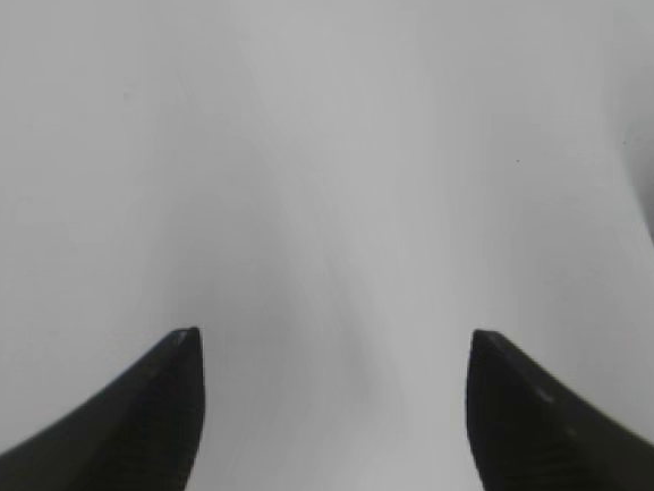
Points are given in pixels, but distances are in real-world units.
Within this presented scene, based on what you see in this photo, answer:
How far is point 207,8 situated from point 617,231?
0.887 feet

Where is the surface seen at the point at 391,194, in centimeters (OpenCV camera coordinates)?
(3.6, -2.8, 30.7)

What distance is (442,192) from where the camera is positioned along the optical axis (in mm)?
309

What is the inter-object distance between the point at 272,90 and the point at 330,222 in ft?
0.278

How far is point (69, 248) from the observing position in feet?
0.963

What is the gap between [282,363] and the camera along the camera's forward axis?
28.7 centimetres

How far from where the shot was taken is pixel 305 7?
0.328 m

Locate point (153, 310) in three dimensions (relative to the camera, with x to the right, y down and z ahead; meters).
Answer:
(-0.089, 0.033, 0.289)

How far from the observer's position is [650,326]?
30.8cm

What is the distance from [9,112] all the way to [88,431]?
0.942 ft

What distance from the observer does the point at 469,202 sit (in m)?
0.310

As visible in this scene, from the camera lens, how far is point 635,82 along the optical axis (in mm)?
344

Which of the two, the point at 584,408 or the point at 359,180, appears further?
the point at 359,180

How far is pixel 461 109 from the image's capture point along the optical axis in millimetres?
325

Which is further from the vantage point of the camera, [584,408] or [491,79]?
[491,79]

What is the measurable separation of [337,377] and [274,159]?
0.399ft

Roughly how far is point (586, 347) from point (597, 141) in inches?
4.86

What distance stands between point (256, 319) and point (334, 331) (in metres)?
0.041

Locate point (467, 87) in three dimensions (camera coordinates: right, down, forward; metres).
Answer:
(0.084, -0.094, 0.330)

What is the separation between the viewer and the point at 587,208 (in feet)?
1.069

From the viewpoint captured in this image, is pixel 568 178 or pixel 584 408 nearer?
pixel 584 408
